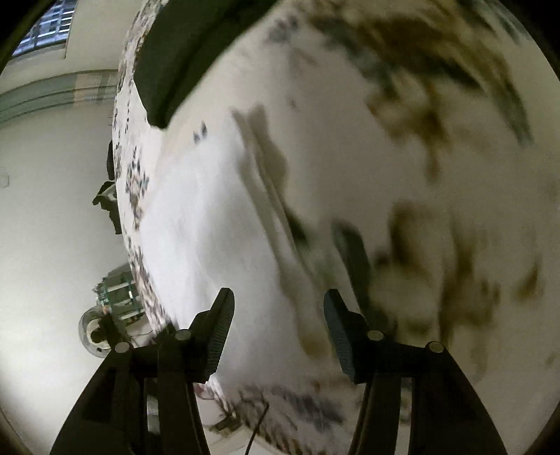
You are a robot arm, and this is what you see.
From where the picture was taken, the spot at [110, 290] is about 1.16 m away.
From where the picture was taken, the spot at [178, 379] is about 0.05 m away.
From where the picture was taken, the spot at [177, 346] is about 0.06 m away.
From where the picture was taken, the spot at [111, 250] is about 1.47 m away.
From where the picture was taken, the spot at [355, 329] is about 0.08 m away.
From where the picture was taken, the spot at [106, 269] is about 1.42 m away.
